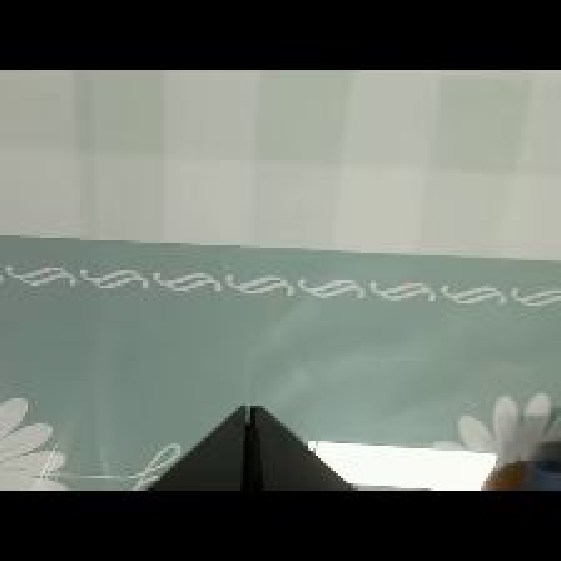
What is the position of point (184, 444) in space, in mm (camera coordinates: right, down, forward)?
(-34, 76, 327)

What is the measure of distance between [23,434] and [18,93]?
0.179 metres

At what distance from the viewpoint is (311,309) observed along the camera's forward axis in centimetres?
29.8

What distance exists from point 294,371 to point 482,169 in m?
0.138

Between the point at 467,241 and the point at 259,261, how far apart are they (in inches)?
4.10

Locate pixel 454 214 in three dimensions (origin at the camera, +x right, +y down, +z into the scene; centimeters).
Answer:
(10.3, -4.8, 28.1)

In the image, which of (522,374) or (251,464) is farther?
(522,374)

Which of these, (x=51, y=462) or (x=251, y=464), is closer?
(x=251, y=464)

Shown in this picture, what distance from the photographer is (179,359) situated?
1.007 ft

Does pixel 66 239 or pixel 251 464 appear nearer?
pixel 251 464

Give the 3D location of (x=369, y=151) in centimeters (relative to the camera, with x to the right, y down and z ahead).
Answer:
(5.9, -7.5, 27.0)

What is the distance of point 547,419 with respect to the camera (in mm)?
328

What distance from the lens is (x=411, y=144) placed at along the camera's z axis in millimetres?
269

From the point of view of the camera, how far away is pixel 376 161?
0.272 m

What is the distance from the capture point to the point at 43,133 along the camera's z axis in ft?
0.861

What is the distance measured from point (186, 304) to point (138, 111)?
0.096 meters

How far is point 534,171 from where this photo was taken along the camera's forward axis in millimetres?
275

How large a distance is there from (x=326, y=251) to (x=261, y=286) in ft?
0.122

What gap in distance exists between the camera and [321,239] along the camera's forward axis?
0.284 m

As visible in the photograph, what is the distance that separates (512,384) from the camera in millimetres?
318
